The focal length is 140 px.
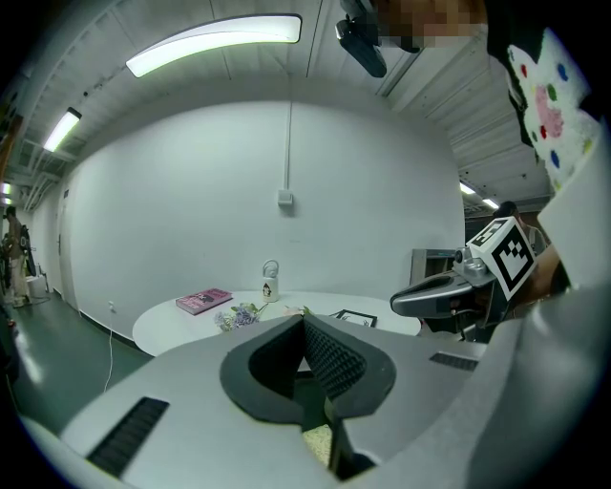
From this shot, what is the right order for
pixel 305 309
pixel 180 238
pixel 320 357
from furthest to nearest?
pixel 180 238, pixel 305 309, pixel 320 357

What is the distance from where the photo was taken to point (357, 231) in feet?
3.068

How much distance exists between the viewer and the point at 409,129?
1008mm

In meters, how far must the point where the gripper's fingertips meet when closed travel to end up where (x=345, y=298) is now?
0.743

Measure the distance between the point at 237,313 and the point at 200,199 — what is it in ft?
2.662

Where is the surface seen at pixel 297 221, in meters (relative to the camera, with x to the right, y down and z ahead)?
(-0.039, -0.147, 0.891)

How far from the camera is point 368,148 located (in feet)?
3.094

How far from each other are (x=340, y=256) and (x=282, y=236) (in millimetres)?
397

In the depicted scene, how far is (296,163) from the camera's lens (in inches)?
34.85

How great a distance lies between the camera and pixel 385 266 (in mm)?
966

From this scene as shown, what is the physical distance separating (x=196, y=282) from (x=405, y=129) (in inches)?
86.76

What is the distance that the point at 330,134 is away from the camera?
0.910m

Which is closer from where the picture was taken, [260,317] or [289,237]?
[260,317]

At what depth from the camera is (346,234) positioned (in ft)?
3.038

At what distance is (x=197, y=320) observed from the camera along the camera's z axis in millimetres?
459

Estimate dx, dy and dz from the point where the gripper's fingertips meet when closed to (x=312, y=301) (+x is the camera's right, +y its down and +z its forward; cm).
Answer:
(4.0, 25.0, 62.6)

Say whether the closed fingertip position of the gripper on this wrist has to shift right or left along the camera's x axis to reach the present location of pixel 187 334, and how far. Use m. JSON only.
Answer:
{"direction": "left", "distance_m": 0.403}

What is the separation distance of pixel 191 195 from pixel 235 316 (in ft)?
2.896

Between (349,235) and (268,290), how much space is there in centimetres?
61.2

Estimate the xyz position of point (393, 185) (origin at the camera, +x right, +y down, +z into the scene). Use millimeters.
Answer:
(701, -458, 968)

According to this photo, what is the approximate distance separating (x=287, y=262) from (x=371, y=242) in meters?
0.591

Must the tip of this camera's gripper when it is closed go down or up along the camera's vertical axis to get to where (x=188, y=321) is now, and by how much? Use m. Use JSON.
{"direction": "down", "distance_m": 0.251}

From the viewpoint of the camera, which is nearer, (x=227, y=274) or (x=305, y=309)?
(x=305, y=309)

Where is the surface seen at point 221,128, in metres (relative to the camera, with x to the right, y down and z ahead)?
(-0.612, -0.873, 0.820)

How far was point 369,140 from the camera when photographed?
946 millimetres

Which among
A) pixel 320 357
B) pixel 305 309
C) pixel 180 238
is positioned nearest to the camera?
pixel 320 357
